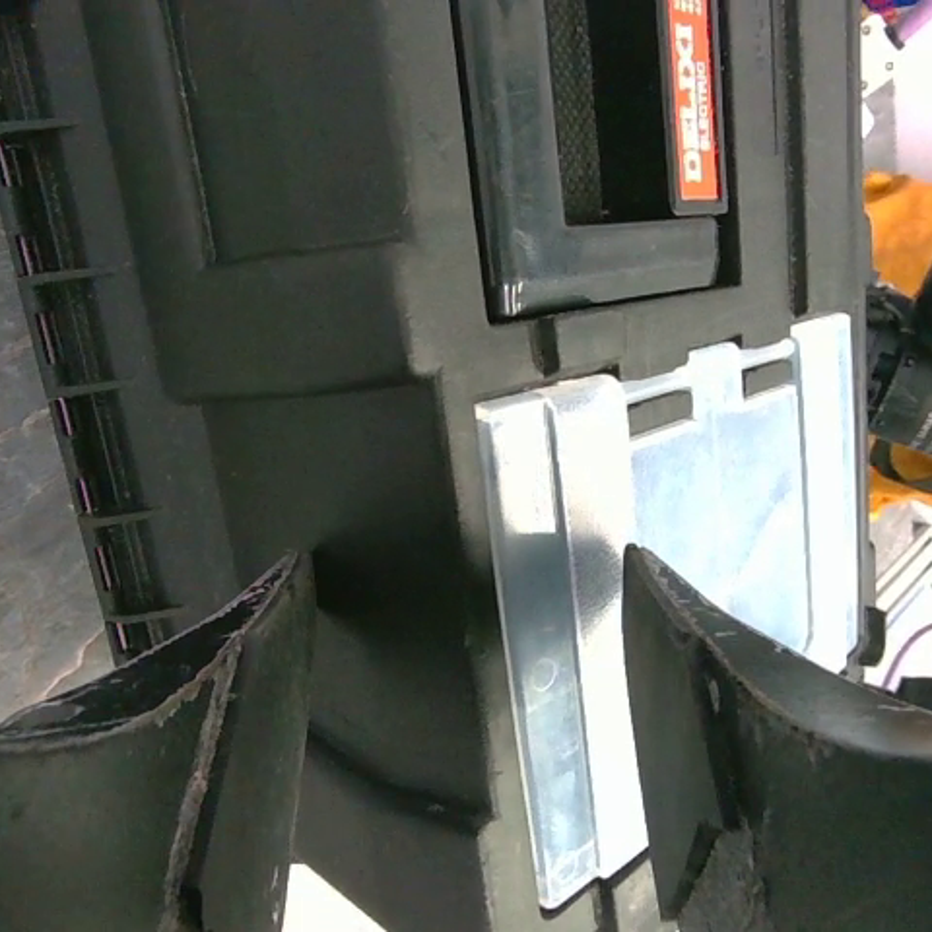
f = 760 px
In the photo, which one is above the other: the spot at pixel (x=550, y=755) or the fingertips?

the fingertips

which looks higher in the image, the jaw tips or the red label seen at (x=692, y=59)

the red label seen at (x=692, y=59)

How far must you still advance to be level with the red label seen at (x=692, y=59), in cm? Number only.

8.3

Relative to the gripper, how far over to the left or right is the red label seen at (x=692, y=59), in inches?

right: 1.8

